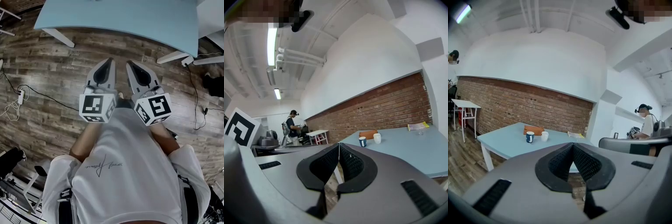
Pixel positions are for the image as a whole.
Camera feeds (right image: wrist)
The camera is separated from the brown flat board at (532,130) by 0.73 m.
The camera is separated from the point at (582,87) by 1.00 m.
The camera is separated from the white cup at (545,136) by 0.65 m.
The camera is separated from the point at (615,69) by 0.82 m.
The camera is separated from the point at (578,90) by 1.00 m.
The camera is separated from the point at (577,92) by 1.00 m.
